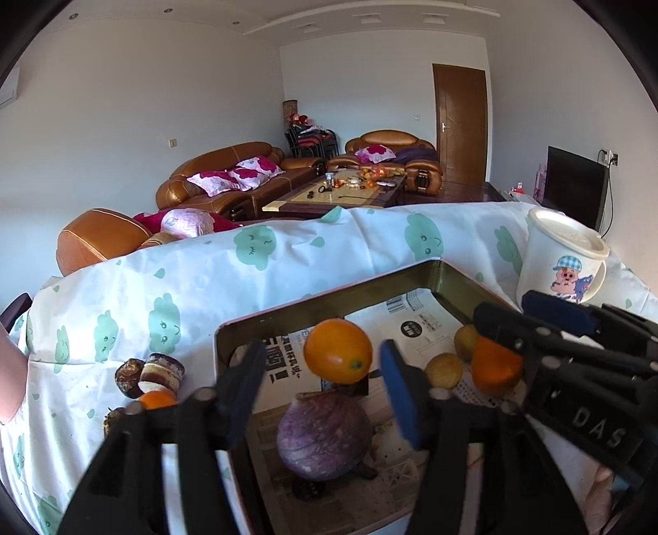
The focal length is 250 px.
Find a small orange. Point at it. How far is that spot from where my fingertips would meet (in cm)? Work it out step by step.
Where the fingertips would meet: at (321, 347), depth ≈ 13.1 cm
Small orange: at (337, 348), depth ≈ 12.1 cm
Forward = object depth - fingertip depth = 12.1 - 13.1 = -1.0 cm
Right of the fingertips ≈ 0.8 cm
Down from the fingertips ≈ -0.2 cm
Total distance = sqrt(forward^2 + right^2 + down^2) = sqrt((-1.0)^2 + 0.8^2 + (-0.2)^2) = 1.3 cm
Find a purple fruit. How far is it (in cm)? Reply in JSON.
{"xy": [325, 431], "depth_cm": 9.7}
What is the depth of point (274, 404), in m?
0.158
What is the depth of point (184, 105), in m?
2.027
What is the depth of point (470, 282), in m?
0.181
